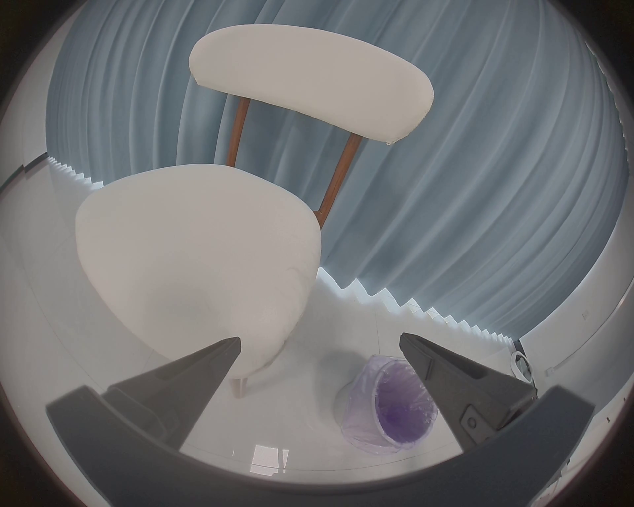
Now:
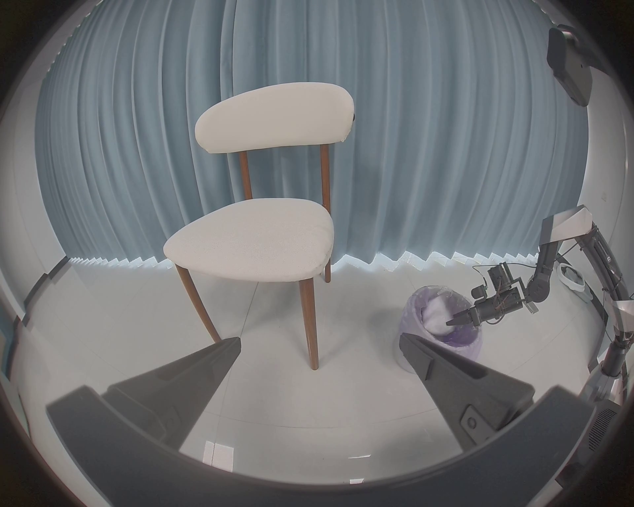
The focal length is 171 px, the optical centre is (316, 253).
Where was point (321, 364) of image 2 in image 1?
[247, 393]
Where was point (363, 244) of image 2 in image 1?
[344, 265]
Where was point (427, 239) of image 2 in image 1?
[412, 287]
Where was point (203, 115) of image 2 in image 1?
[212, 32]
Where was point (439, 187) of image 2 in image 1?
[451, 243]
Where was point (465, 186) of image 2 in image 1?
[474, 251]
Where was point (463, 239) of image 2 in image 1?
[445, 299]
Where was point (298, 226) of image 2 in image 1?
[263, 254]
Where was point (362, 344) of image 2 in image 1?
[301, 384]
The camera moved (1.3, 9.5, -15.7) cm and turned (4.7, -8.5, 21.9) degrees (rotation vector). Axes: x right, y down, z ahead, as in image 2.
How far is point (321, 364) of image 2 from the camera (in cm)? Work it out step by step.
In image 1: (247, 393)
Lens distortion: too large to triangulate
Estimated depth: about 52.1 cm
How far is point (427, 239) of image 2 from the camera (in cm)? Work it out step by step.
In image 1: (412, 287)
Lens distortion: too large to triangulate
Estimated depth: about 86.7 cm
